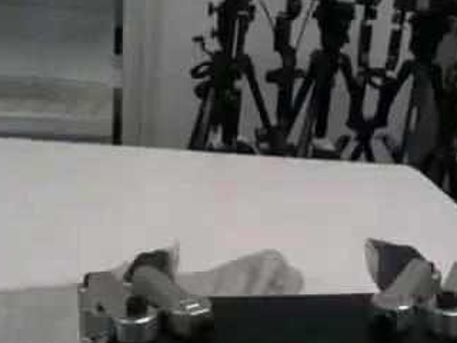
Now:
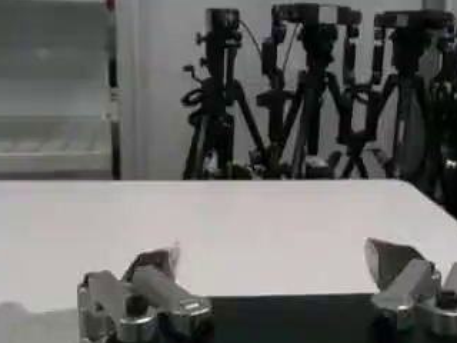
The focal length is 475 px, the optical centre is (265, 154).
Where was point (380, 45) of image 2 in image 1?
[398, 28]
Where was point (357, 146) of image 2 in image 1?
[367, 132]
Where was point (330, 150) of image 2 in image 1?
[338, 134]
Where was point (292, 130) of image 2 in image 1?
[300, 111]
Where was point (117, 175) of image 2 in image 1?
[118, 142]
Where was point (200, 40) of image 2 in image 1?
[212, 10]
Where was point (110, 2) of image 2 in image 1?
out of view
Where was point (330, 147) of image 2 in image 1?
[339, 131]
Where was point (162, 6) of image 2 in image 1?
out of view
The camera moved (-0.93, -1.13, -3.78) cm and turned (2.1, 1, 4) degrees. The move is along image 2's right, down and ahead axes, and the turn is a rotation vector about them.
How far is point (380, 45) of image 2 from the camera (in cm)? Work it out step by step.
Match in image 1: (398, 28)
Lens distortion: small
With the camera's turn undone = (398, 28) rotated by (-2.1, -1, -4) degrees = (380, 38)
Parallax in y = 38 − 45 = -7 px, too small to triangulate
Estimated depth ≈ 147.6 cm
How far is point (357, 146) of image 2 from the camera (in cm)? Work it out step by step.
Match in image 1: (367, 132)
Lens distortion: small
With the camera's turn undone = (367, 132) rotated by (-2.1, -1, -4) degrees = (357, 143)
Parallax in y = 143 − 146 = -3 px, too small to triangulate
Estimated depth ≈ 141.5 cm
